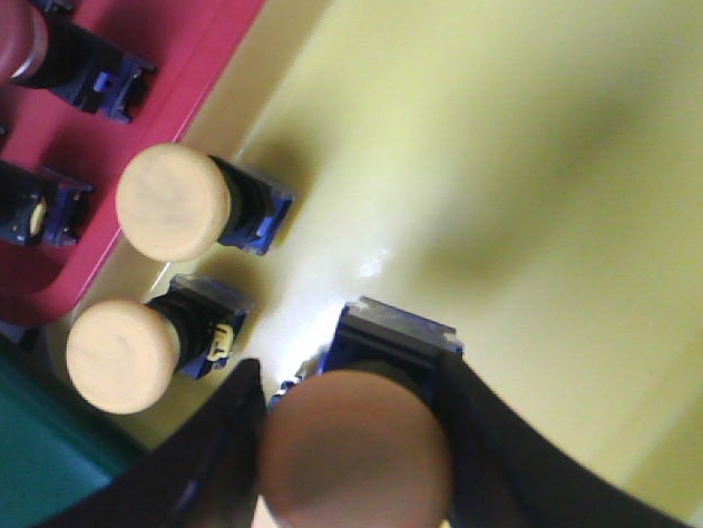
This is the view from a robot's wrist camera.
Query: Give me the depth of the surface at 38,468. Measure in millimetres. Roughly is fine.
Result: 201
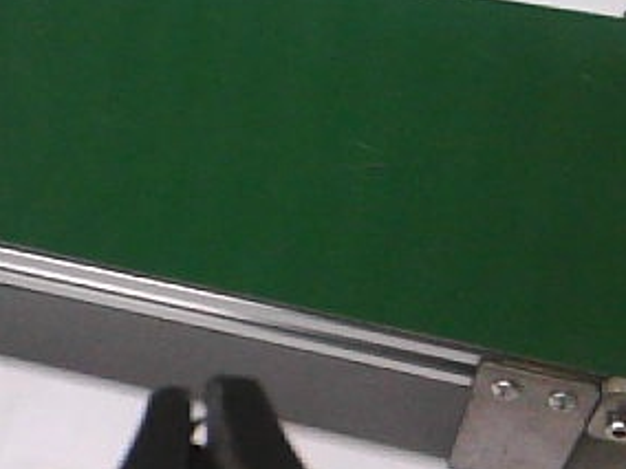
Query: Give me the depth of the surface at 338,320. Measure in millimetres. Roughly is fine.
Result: 321
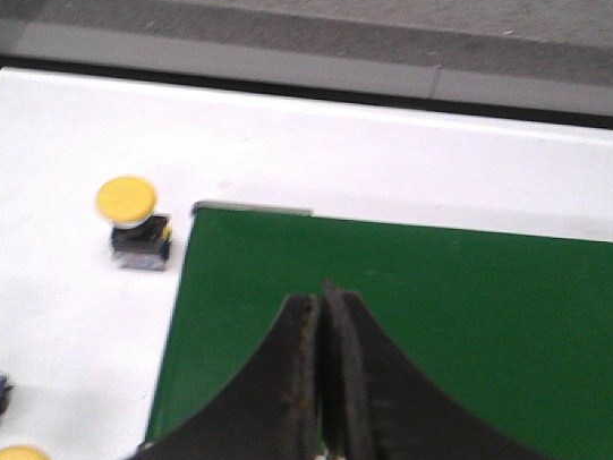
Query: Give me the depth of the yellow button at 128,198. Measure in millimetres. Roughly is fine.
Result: 363
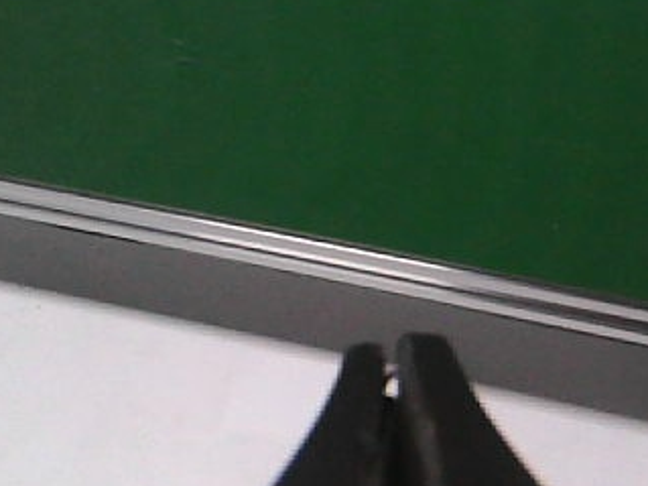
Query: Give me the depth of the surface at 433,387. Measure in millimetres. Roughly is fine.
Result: 100
